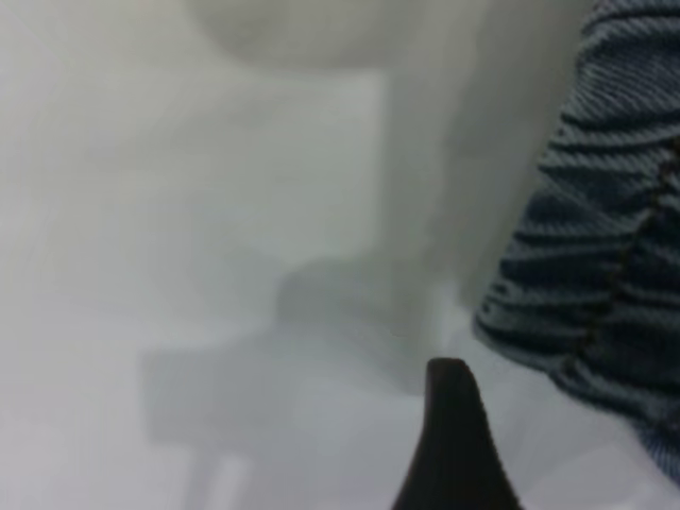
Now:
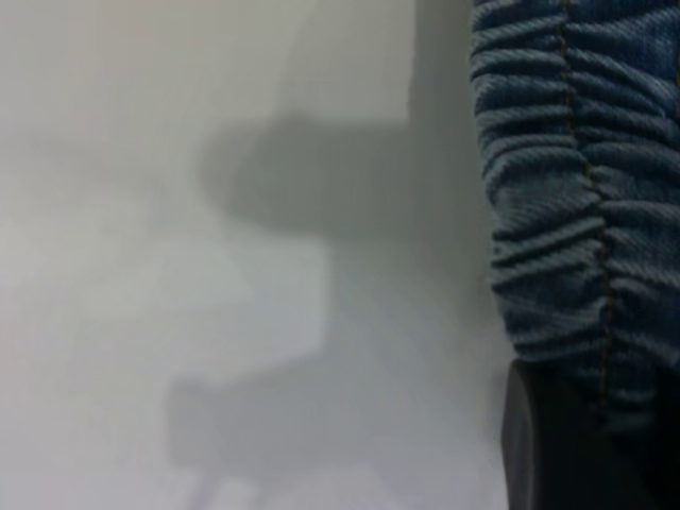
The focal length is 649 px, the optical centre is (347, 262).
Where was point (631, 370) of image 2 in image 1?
on the gripper
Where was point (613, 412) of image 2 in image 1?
on the gripper
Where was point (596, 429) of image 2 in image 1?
on the gripper
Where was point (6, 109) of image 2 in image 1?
out of view
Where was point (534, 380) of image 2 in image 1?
on the gripper
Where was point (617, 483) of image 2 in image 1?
on the gripper
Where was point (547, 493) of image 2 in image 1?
on the gripper
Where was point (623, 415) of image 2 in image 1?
on the gripper
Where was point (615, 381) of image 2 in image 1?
on the gripper
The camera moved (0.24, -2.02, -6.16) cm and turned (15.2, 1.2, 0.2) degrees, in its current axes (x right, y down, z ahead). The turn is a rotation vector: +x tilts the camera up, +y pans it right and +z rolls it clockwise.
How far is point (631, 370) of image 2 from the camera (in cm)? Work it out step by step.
In image 1: it moves with the camera, so can't triangulate
Depth by eye ≈ 12.4 cm
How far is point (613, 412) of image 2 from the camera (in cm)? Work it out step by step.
In image 1: it moves with the camera, so can't triangulate
Depth by eye ≈ 11.6 cm
